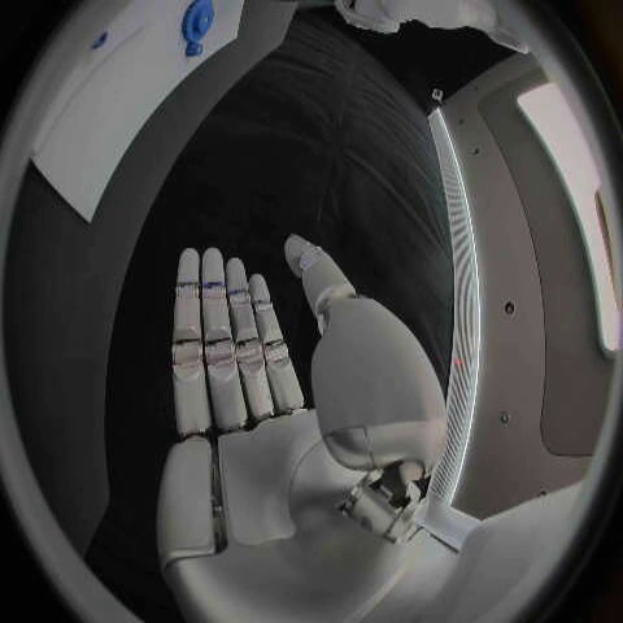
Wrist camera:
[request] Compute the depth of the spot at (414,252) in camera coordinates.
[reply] 36.9 in
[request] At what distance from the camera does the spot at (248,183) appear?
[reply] 23.5 in
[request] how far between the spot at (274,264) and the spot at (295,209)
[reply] 8.4 in
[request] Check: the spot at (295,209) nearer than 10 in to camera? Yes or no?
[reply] no
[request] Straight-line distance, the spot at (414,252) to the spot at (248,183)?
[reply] 37.7 in
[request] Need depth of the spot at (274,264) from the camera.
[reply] 24.5 in
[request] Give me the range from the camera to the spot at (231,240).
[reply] 22.4 in
